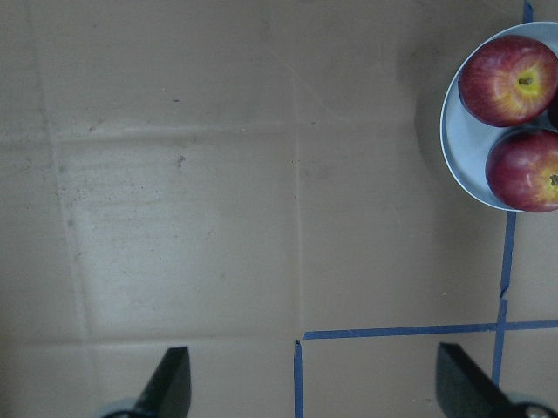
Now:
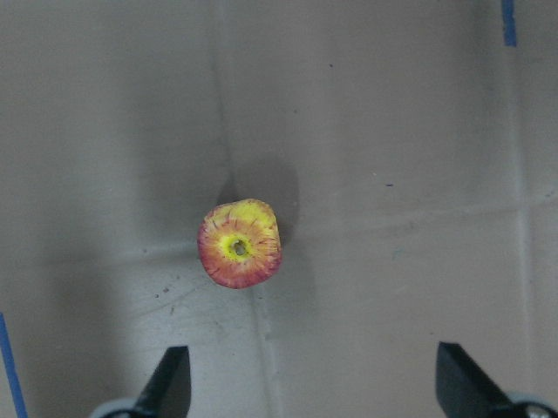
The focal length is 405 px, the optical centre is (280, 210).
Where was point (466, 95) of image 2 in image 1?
[244, 26]
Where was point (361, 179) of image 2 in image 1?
[151, 93]
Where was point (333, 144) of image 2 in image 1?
[127, 59]
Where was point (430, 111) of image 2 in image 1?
[212, 38]
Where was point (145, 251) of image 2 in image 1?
out of view
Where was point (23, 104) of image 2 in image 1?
out of view
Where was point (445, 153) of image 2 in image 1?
[225, 77]
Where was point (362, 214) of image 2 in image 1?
[152, 124]
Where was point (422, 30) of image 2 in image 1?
out of view
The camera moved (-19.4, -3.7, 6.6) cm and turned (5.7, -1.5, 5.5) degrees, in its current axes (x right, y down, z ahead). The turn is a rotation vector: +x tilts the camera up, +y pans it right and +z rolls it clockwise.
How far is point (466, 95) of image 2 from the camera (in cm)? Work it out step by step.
Same point in image 1: (244, 26)
Lens distortion: small
Without the rotation = (244, 26) rotated by (-5.7, 1.5, -5.5) degrees = (241, 77)
Parallax in x = 241 - 466 = -225 px
Pixels from centre = 241 - 280 = -39 px
Depth = (focal length * move right - pixels from centre * move ahead) / parallax = (405 * (-19.4) - (-39) * 6.6) / (-225) = (-7857 - (-257.4)) / (-225) = -7599.6 / (-225) = 33.8 cm
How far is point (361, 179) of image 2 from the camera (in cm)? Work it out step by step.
Same point in image 1: (151, 93)
Lens distortion: small
Without the rotation = (151, 93) rotated by (-5.7, 1.5, -5.5) degrees = (157, 148)
Parallax in x = 157 - 361 = -204 px
Pixels from centre = 157 - 280 = -123 px
Depth = (focal length * move right - pixels from centre * move ahead) / parallax = (405 * (-19.4) - (-123) * 6.6) / (-204) = (-7857 - (-811.8)) / (-204) = -7045.2 / (-204) = 34.5 cm
